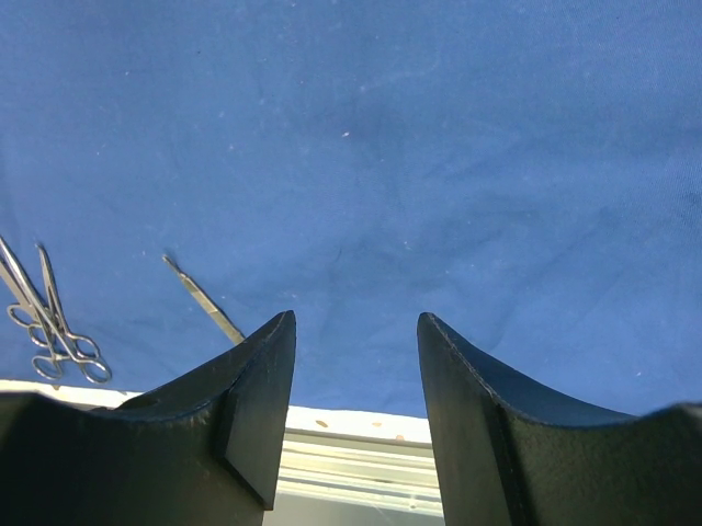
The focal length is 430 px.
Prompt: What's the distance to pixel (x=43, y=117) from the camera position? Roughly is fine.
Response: 26 cm.

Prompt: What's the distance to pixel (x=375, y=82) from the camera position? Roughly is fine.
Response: 21 cm.

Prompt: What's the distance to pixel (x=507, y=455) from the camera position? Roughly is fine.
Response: 6 cm.

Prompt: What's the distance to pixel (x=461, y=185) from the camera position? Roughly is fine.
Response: 23 cm.

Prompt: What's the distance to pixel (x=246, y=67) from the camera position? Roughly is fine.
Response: 22 cm.

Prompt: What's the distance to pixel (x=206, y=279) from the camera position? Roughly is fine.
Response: 30 cm.

